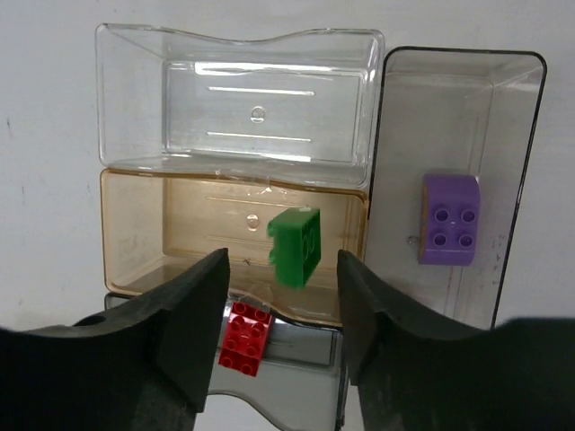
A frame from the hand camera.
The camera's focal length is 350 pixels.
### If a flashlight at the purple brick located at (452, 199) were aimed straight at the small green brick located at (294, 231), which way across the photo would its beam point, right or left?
Left.

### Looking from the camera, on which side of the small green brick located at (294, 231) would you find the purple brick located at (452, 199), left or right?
Right.

